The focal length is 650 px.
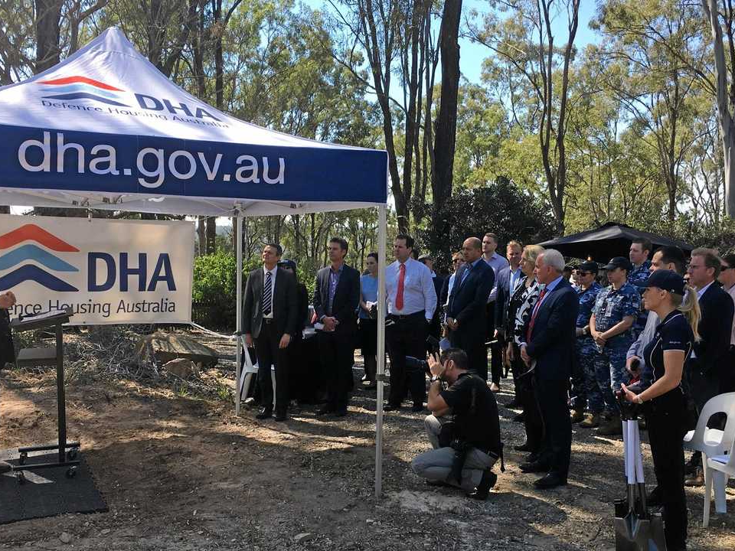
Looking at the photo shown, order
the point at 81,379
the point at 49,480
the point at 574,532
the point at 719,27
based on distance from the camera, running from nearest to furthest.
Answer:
the point at 574,532, the point at 49,480, the point at 81,379, the point at 719,27

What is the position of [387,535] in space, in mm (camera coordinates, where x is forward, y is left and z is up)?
(4046, -122, -1618)

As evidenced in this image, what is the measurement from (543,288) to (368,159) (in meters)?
1.66

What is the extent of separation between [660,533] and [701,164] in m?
37.4

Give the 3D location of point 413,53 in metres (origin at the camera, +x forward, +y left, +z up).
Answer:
(23.53, -1.65, 8.06)

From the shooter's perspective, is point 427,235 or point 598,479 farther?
point 427,235

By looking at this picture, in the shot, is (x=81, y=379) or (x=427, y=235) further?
(x=427, y=235)

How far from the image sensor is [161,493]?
4725mm

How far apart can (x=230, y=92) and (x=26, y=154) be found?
71.7 ft

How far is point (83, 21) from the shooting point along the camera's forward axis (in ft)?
41.3

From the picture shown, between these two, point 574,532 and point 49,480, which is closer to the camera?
point 574,532

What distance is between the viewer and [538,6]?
24814 millimetres

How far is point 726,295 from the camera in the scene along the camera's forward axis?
4715 millimetres

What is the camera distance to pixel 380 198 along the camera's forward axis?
4.67 metres

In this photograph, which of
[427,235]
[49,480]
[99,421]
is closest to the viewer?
[49,480]

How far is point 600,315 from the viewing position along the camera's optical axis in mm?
6064

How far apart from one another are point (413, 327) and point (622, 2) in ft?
71.6

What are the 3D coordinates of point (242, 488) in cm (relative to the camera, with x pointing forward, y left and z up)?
(484, 93, -158)

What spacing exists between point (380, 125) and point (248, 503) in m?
28.5

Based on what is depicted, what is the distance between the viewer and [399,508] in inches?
177

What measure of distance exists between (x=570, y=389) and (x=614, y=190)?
101ft

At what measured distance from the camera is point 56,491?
15.3 ft

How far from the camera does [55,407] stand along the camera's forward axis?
23.0 ft
